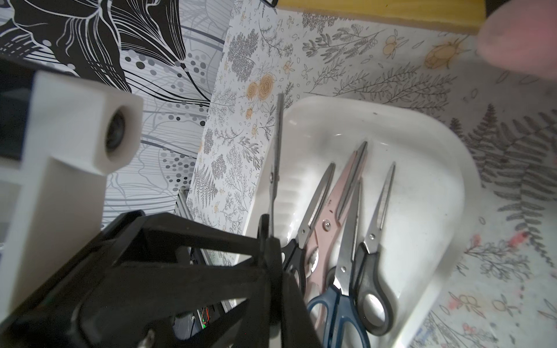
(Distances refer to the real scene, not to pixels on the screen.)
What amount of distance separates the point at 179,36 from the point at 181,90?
0.114 meters

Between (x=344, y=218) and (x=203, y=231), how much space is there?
14.6 centimetres

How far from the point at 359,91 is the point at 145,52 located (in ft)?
1.598

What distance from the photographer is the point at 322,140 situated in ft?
0.758

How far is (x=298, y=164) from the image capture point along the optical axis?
0.788 ft

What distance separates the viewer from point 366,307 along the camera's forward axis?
181 millimetres

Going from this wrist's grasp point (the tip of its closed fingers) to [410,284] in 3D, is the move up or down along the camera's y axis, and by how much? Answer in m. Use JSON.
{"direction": "down", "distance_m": 0.033}

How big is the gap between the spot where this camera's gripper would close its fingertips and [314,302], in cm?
13.7

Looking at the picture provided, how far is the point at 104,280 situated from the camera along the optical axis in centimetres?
7.5

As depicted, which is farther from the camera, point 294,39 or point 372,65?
point 294,39

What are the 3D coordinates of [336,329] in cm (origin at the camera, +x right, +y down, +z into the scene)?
(5.6, 13.5, 18.1)

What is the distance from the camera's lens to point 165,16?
17.12 inches

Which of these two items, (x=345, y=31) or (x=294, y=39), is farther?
(x=294, y=39)

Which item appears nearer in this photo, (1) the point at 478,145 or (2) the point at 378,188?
(1) the point at 478,145

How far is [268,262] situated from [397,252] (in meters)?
0.134

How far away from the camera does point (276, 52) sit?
314 mm

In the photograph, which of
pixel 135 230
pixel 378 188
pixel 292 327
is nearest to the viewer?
pixel 292 327

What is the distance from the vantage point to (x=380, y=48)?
0.636 feet

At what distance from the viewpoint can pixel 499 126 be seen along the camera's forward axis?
13.1 cm

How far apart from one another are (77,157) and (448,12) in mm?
244

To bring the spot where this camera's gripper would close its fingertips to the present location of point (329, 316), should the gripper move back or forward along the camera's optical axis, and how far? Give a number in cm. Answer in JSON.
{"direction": "forward", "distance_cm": 9.2}

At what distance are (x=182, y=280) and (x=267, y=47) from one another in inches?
13.86

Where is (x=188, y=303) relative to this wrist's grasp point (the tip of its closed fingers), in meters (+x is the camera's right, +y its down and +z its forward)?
(-0.038, 0.001, -0.012)

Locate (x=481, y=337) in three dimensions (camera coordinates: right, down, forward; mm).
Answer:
(139, 103, 131)

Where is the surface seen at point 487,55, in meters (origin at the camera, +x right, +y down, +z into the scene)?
(0.111, -0.058, 0.102)

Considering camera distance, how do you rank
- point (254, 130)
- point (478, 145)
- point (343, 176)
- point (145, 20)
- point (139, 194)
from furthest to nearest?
point (139, 194) > point (145, 20) > point (254, 130) > point (343, 176) > point (478, 145)

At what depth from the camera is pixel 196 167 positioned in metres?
0.546
